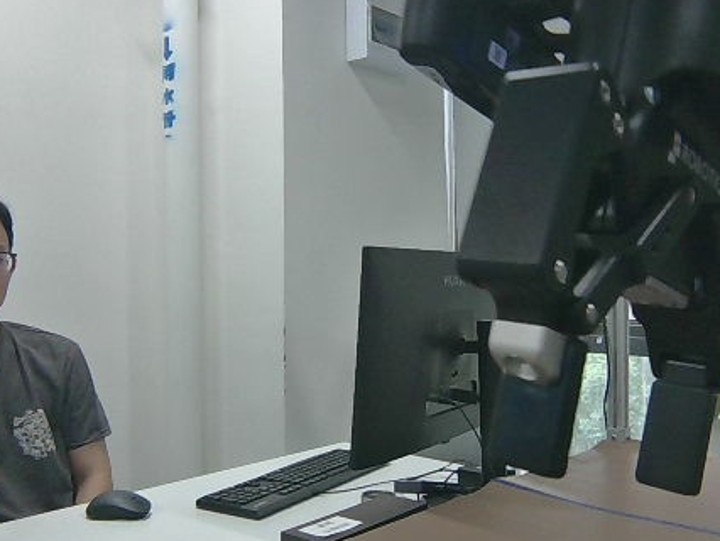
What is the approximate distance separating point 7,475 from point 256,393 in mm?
1075

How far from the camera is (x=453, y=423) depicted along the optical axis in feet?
4.286

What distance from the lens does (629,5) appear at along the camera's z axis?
25.2 cm

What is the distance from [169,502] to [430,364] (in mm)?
543

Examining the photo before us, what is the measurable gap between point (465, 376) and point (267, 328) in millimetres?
1266

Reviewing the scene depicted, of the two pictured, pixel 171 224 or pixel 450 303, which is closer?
pixel 450 303

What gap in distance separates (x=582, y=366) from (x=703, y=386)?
0.302 ft

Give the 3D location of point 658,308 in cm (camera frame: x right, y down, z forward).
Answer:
(11.0, 1.4, 28.6)

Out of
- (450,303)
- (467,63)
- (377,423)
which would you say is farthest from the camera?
(450,303)

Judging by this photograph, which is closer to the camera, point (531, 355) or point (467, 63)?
point (531, 355)

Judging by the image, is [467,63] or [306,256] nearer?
[467,63]

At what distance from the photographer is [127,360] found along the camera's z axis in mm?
2755

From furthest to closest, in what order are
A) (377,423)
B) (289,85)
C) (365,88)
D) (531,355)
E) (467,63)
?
(365,88), (289,85), (377,423), (467,63), (531,355)

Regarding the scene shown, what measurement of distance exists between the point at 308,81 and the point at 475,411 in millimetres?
1506

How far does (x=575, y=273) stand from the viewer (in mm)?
220

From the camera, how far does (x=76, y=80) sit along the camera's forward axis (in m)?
2.632

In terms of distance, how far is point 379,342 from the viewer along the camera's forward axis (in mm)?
1105

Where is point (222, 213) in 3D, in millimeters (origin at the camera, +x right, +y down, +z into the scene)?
(-457, -188, 2630)

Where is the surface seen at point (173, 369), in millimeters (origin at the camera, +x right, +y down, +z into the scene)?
(-618, 328, 2610)

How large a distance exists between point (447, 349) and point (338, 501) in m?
0.346

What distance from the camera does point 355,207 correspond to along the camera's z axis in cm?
273.6

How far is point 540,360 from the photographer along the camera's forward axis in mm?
220

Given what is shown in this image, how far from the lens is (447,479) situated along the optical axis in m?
1.462
